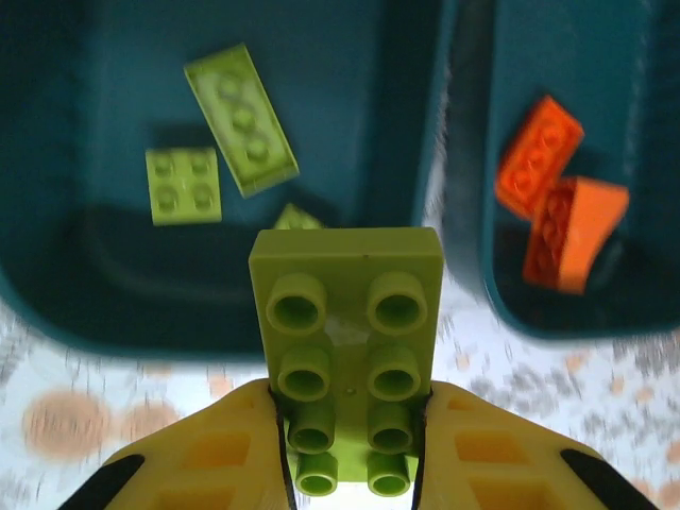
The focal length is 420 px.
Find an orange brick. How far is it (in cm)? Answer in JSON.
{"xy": [534, 159], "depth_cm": 24.8}
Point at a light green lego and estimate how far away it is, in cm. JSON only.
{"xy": [225, 82], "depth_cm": 19.7}
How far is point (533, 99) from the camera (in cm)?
25.4
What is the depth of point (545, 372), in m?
0.289
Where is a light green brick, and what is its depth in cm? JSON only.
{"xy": [183, 175], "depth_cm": 19.4}
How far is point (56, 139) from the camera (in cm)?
17.9
